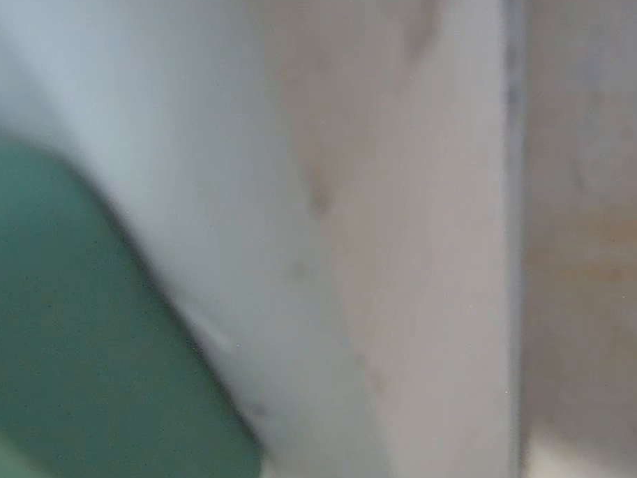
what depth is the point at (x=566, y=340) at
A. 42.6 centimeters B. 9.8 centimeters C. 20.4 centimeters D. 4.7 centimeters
D. 4.7 centimeters
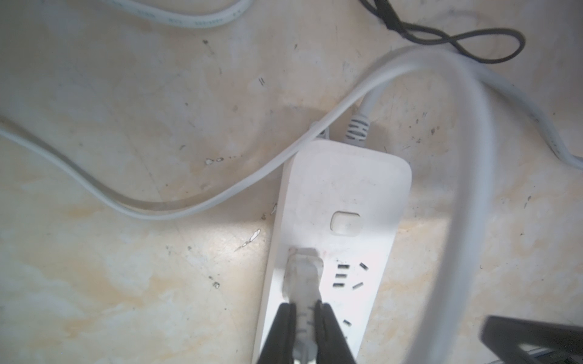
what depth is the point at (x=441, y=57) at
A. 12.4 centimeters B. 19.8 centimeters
A. 12.4 centimeters
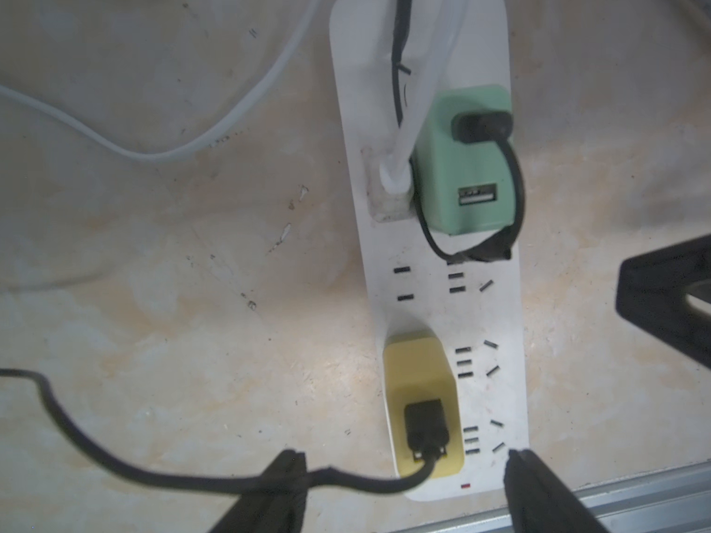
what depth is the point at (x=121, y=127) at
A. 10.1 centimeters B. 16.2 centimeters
B. 16.2 centimeters
